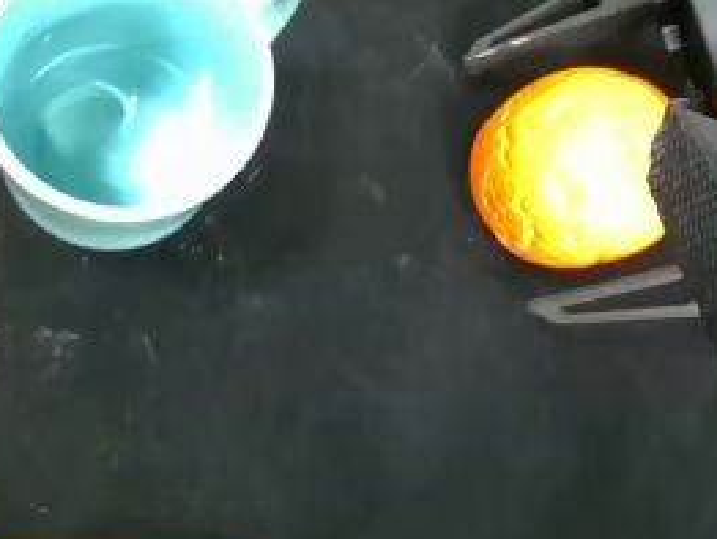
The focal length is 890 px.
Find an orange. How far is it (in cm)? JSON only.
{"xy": [559, 151], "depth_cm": 29.3}
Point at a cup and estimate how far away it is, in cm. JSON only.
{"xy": [121, 50], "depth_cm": 30.1}
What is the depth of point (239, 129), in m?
0.247
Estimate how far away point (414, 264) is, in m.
0.337
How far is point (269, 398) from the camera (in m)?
0.315
